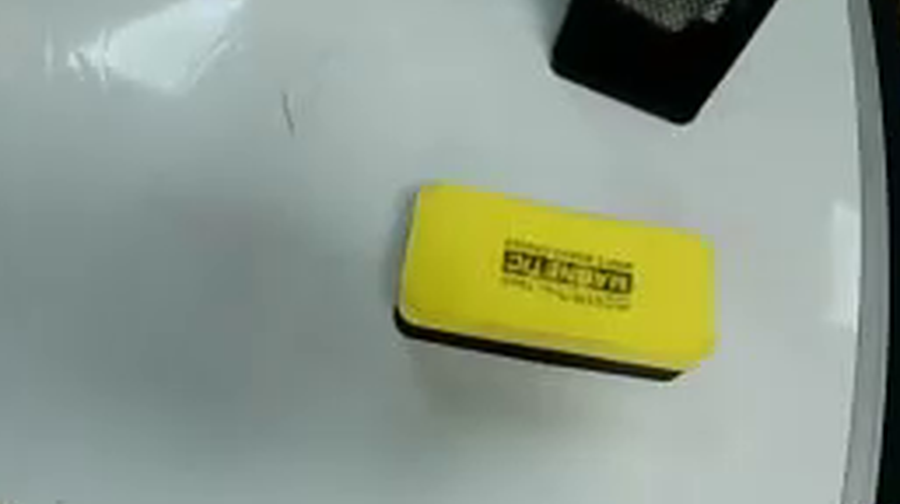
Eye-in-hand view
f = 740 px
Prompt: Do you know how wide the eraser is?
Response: About 51mm

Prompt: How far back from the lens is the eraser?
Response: About 243mm

